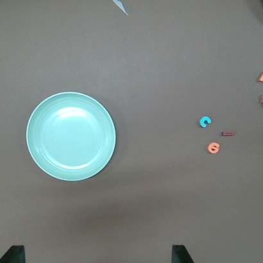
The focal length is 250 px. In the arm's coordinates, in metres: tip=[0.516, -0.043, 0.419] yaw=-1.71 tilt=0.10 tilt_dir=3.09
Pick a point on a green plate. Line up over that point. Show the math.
Green plate: at (71, 136)
Where the gripper would land: (108, 151)
Offset right in the image ≈ -0.084 m
Offset up in the image ≈ 0.036 m
Image right, in the arm's axes = (cos(yaw), sin(yaw)) = (cos(-1.71), sin(-1.71)) = (-0.139, -0.990)
Image up, in the arm's axes = (-sin(yaw), cos(yaw)) = (0.990, -0.139)
Move = offset right × image right + offset up × image up = -0.084 × (-0.139, -0.990) + 0.036 × (0.990, -0.139) = (0.047, 0.078) m
New position = tip + move = (0.516, -0.043) + (0.047, 0.078) = (0.563, 0.035) m
Length of the move = √(0.047² + 0.078²) = 0.091 m
Lined up already (within 0.02 m)? 0.091 ≥ 0.02, so no
